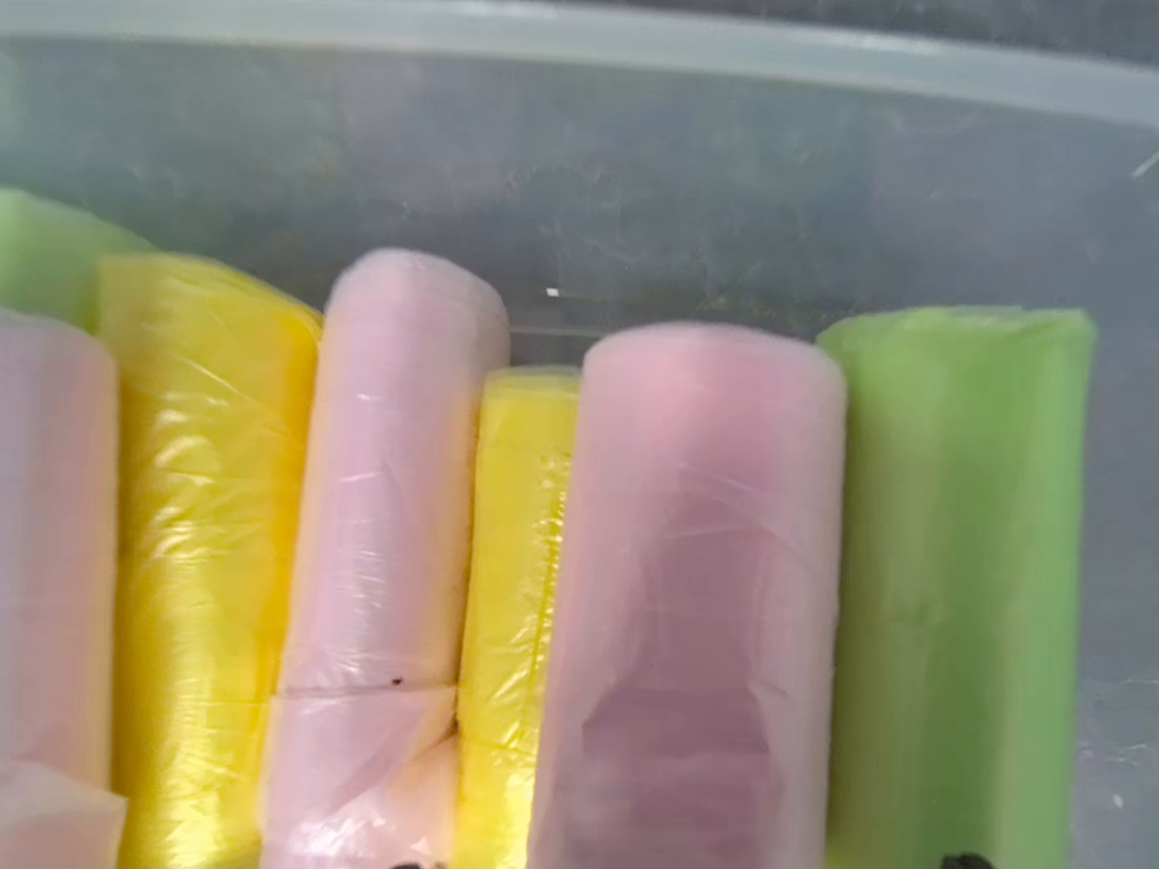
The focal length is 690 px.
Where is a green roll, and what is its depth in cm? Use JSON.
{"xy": [970, 380], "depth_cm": 12.3}
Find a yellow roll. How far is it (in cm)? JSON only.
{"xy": [209, 338], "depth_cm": 15.6}
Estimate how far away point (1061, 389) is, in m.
0.126
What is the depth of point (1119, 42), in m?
0.230
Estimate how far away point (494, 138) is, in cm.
21.3
